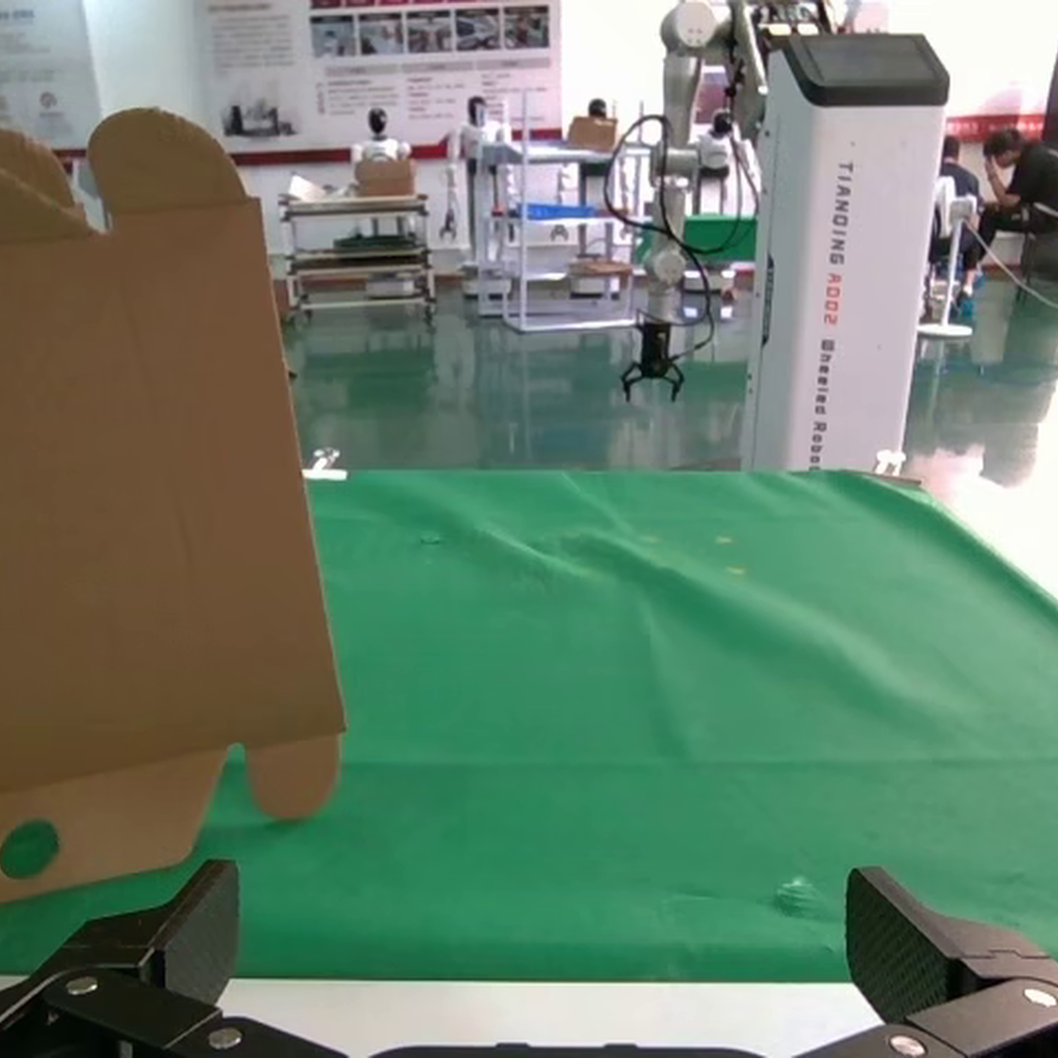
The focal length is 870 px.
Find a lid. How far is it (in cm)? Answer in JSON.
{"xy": [49, 508], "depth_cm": 29.9}
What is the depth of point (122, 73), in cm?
461.9
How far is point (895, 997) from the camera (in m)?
0.128
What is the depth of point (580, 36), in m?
4.573
